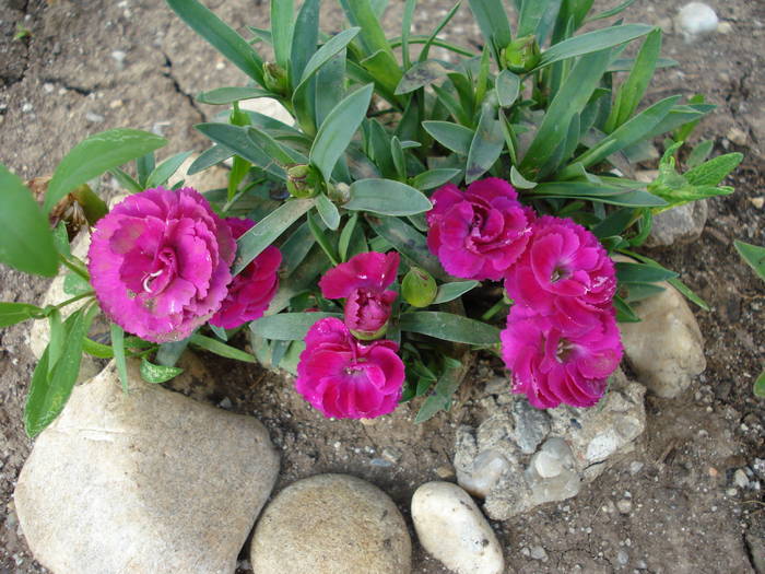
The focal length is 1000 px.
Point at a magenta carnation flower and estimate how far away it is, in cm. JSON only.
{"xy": [161, 262], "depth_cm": 29.7}
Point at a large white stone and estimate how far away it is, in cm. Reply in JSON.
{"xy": [143, 482], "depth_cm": 36.8}
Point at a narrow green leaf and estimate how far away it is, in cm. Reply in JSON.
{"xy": [59, 377], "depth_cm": 32.8}
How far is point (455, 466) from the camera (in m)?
0.39
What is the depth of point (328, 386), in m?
0.31
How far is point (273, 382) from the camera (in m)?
0.42
